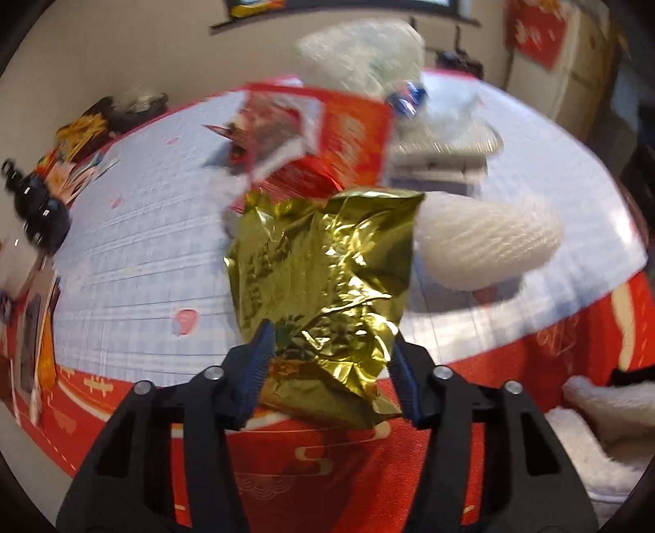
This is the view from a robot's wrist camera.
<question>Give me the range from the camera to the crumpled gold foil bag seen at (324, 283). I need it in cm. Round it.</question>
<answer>approximately 11 centimeters</answer>
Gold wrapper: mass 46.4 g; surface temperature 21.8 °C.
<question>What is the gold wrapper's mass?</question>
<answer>The gold wrapper's mass is 46.4 g.</answer>
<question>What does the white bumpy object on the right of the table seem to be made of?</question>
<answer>White foam netting</answer>
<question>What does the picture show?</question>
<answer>A two-jawed gripper is at a crumpled gold foil wrapper over a round table with a checked cover, a red cloth and assorted packaging.</answer>
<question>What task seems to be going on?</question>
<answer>Picking up a crumpled wrapper</answer>
